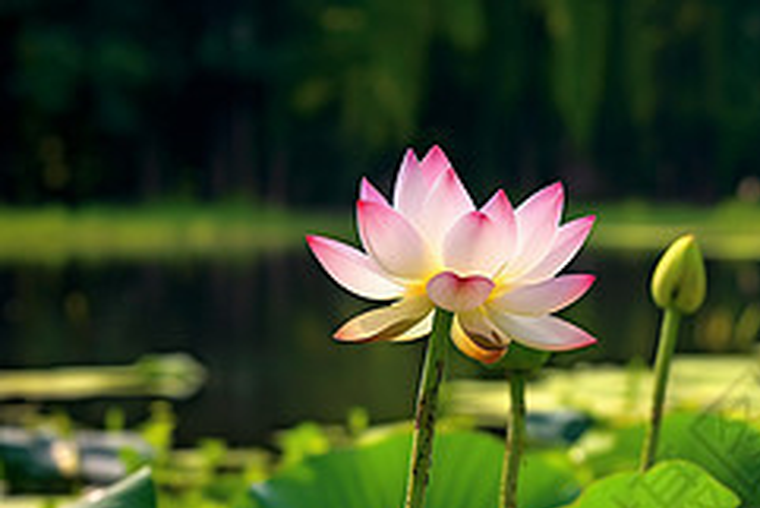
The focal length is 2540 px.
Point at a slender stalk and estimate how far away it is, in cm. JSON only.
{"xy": [420, 455], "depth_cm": 176.8}
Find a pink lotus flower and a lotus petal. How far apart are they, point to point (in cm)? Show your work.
Pink lotus flower: at (458, 263), depth ≈ 174.1 cm
Lotus petal: at (543, 332), depth ≈ 178.0 cm
Difference in the image plane ≈ 7.2 cm
Depth difference = 178.0 − 174.1 = 3.9 cm
Distance = √(difference in the image plane² + depth difference²) = √(7.2² + 3.9²) = 8.2 cm
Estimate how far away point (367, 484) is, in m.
2.48
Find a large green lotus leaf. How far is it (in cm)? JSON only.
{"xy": [373, 503], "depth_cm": 246.9}
